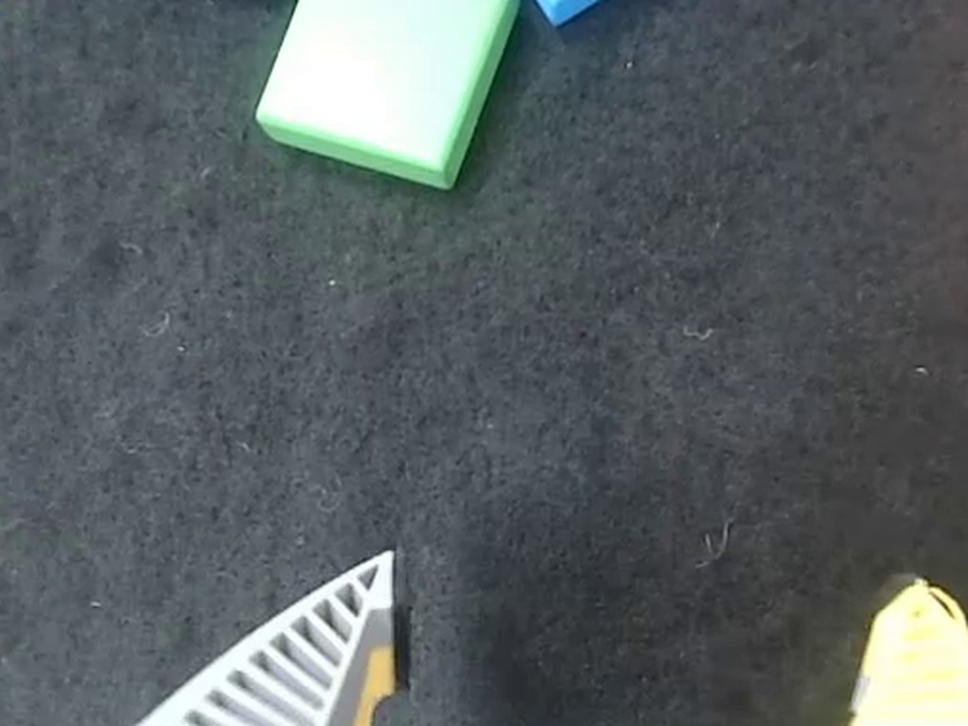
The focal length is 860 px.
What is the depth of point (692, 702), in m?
0.130
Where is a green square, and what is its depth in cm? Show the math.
Pixel: (382, 79)
Endpoints: (284, 38), (487, 98)
Size in the image = sqrt((487 - 284)^2 + (98 - 38)^2) = 212 px
Actual size ≈ 3.6 cm
Depth = focal length * actual size / size in the image = 860 * 3.6 / 212 = 14.6 cm
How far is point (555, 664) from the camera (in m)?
0.134
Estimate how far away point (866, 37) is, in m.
0.137
